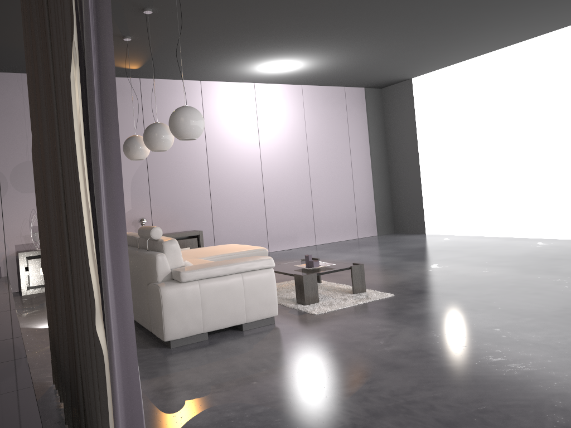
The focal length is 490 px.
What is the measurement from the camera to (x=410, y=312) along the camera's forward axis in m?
3.90

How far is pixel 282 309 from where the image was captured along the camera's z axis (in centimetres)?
440

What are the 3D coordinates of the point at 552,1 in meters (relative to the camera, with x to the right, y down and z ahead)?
(3.14, -2.22, 5.81)

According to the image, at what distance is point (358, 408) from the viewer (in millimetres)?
2306

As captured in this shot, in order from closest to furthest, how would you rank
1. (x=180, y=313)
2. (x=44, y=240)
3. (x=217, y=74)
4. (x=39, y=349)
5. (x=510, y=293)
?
(x=44, y=240) < (x=180, y=313) < (x=39, y=349) < (x=510, y=293) < (x=217, y=74)

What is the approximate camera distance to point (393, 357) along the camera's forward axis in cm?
293

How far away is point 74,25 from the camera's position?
58.4 inches

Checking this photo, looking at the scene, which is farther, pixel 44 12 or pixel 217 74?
pixel 217 74

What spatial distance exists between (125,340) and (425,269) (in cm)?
448

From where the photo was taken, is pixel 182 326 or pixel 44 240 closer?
pixel 44 240

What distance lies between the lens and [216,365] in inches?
120

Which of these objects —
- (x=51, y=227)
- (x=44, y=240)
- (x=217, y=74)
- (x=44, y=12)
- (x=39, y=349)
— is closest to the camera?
(x=44, y=12)

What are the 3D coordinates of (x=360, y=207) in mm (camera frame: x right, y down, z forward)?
(1483, 356, 9765)

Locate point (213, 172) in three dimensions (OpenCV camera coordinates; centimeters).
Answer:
(-119, -29, 823)

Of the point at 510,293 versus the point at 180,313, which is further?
the point at 510,293

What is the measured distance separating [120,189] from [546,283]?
4064 mm

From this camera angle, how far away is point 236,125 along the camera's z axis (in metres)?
8.49

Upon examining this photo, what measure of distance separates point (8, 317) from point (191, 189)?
14.9 feet

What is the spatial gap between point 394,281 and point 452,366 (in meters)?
2.51

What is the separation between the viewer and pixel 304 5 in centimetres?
527

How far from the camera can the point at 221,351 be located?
3327mm

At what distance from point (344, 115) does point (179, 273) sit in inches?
265

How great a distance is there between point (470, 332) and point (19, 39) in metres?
5.46
